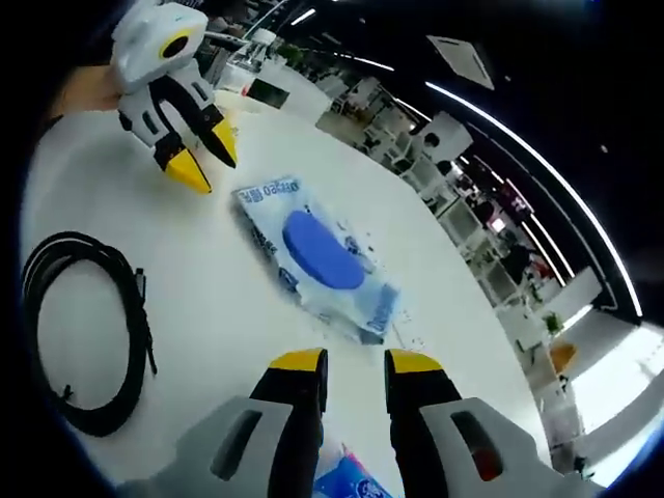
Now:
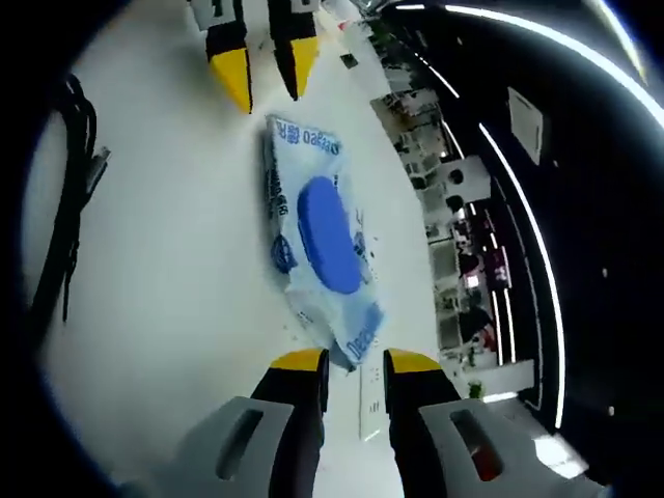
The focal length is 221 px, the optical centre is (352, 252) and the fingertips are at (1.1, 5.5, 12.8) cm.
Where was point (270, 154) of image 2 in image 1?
[246, 217]
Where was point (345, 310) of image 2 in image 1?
[356, 299]
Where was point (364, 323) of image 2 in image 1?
[379, 302]
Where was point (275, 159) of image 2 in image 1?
[251, 219]
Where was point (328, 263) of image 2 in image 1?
[327, 271]
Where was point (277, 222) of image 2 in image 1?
[274, 260]
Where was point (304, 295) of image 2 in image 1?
[315, 301]
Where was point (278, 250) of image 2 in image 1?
[283, 278]
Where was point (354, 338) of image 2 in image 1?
[372, 317]
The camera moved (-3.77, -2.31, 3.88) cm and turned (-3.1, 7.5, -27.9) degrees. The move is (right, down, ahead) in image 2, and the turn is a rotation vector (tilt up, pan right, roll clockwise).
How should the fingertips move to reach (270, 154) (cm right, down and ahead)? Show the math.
Same point in image 1: (246, 217)
Lens distortion: significant, but it mostly cancels in the depth
With the camera's turn undone = (246, 217) rotated by (3.1, -7.5, 27.9) degrees = (242, 145)
Disparity in x = 242 - 270 = -28 px
Pixels from centre = 242 - 352 = -110 px
Depth = (focal length · move right - pixels from centre · move ahead) / disparity = (221 · (-3.77) - (-110) · 3.88) / (-28) = (-833.17 - (-426.8)) / (-28) = -406.37 / (-28) = 14.5 cm
Right of the camera ≈ -6.2 cm
Down from the camera ≈ -7.4 cm
From the fingertips = (right, down, depth) - fingertips = (-6.2, -7.4, 14.5) - (1.1, 5.5, 12.8) = (-7.3, -12.9, 1.7) cm
If I closed now, would that point be between the fingertips? no
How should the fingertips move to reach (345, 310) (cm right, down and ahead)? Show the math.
Same point in image 1: (356, 299)
Lens distortion: small
With the camera's turn undone = (356, 299) rotated by (3.1, -7.5, 27.9) degrees = (308, 277)
Disparity in x = 308 - 345 = -37 px
Pixels from centre = 308 - 352 = -44 px
Depth = (focal length · move right - pixels from centre · move ahead) / disparity = (221 · (-3.77) - (-44) · 3.88) / (-37) = (-833.17 - (-170.72)) / (-37) = -662.45 / (-37) = 17.9 cm
Right of the camera = (x - centre x) · depth / focal length = (345 - 352) · 17.9 / 221 = -0.6 cm
Down from the camera = (y - centre y) · depth / focal length = (310 - 252) · 17.9 / 221 = 4.7 cm
From the fingertips = (right, down, depth) - fingertips = (-0.6, 4.7, 17.9) - (1.1, 5.5, 12.8) = (-1.7, -0.8, 5.1) cm
If I closed now, would that point be between the fingertips? no
